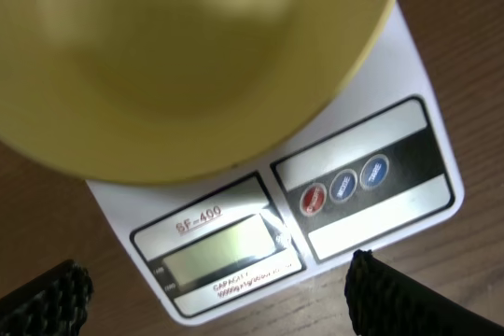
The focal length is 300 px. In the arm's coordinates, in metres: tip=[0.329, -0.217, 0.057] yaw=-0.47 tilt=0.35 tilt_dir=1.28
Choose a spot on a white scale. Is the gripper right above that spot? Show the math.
White scale: pixel (229, 236)
Going straight down, the gripper lands at: (222, 229)
Error right in the picture ≈ 0.004 m
Error up in the picture ≈ -0.004 m
Picture right, in the arm's axes = (cos(yaw), sin(yaw)) = (cos(-0.47), sin(-0.47)) = (0.892, -0.453)
Picture up, in the arm's axes = (-sin(yaw), cos(yaw)) = (0.453, 0.892)
Move = error right * picture right + error up * picture up = 0.004 * (0.892, -0.453) + (-0.004) * (0.453, 0.892) = (0.002, -0.005) m
New position = tip + move = (0.329, -0.217) + (0.002, -0.005) = (0.331, -0.222) m
Distance to move = sqrt(0.002^2 + (-0.005)^2) = 0.005 m
Lined up (within 0.02 m)? 0.005 < 0.02, so yes
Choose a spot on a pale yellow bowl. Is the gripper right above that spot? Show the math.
Pale yellow bowl: pixel (142, 91)
Going straight down, the gripper lands at: (222, 229)
Error right in the picture ≈ -0.029 m
Error up in the picture ≈ 0.060 m
Picture right, in the arm's axes = (cos(yaw), sin(yaw)) = (cos(-0.47), sin(-0.47)) = (0.892, -0.453)
Picture up, in the arm's axes = (-sin(yaw), cos(yaw)) = (0.453, 0.892)
Move = error right * picture right + error up * picture up = -0.029 * (0.892, -0.453) + 0.060 * (0.453, 0.892) = (0.001, 0.067) m
New position = tip + move = (0.329, -0.217) + (0.001, 0.067) = (0.330, -0.150) m
Distance to move = sqrt(0.001^2 + 0.067^2) = 0.067 m
Lined up (within 0.02 m)? 0.067 >= 0.02, so no
